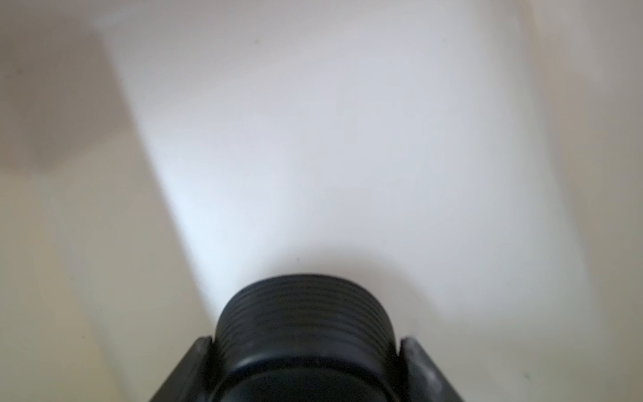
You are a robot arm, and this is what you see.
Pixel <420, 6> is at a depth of 4.2 inches.
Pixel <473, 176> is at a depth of 4.4 inches.
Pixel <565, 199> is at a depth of 4.5 inches.
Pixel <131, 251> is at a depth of 4.4 inches.
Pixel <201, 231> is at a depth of 4.4 inches.
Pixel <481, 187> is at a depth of 4.4 inches.
